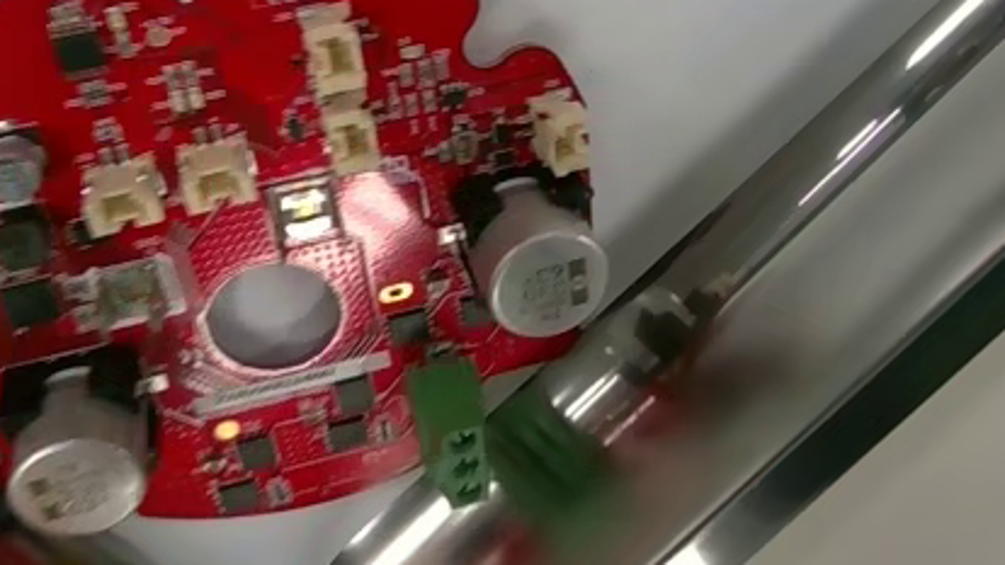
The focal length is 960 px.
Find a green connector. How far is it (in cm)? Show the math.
Position in the image: (447, 406)
Edge pixels: (437, 359), (471, 503)
Span in the image = sqrt((471 - 437)**2 + (503 - 359)**2) = 148 px
True span ~ 2.1 cm
Depth = focal length * true span / span in the image = 960 * 2.1 / 148 = 13.6 cm
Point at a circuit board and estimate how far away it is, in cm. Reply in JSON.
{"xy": [127, 137], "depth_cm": 11.1}
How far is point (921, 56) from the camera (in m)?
0.138
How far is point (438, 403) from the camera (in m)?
0.133
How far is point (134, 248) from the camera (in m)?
0.118
